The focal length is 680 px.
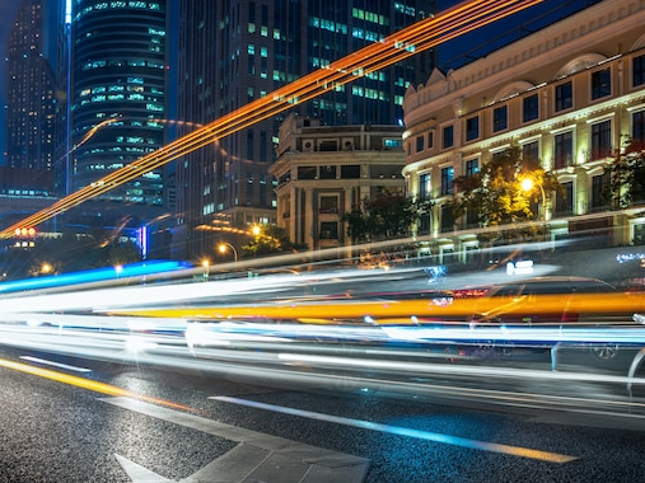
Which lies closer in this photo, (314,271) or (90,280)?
(314,271)

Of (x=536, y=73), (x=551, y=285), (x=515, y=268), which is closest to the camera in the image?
(x=551, y=285)

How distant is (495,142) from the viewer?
156ft

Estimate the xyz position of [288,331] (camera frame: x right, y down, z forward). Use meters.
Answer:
(-0.79, 2.08, 15.70)

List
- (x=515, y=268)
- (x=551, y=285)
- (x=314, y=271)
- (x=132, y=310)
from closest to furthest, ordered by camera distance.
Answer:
(x=551, y=285) → (x=515, y=268) → (x=314, y=271) → (x=132, y=310)

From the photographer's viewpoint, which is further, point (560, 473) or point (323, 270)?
point (323, 270)

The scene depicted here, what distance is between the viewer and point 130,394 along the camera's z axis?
1017 cm

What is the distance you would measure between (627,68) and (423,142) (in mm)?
20196

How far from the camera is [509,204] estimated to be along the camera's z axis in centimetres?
3475

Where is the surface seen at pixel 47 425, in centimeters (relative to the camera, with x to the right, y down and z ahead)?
(-312, 209, 776)

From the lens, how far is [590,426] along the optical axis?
7.17 m

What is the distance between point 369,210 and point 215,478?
175 ft

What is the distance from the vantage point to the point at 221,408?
29.0 feet

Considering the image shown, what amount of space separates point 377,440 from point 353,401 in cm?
263

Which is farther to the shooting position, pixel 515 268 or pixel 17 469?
pixel 515 268

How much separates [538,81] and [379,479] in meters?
43.3

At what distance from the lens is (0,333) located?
28.1 meters

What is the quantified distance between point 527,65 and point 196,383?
3930 cm

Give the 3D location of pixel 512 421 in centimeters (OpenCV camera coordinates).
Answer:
(214, 203, 756)

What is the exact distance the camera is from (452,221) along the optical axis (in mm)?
48047

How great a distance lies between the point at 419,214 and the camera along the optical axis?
5412 centimetres

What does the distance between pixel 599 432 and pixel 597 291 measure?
4.00 metres

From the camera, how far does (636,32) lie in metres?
37.7
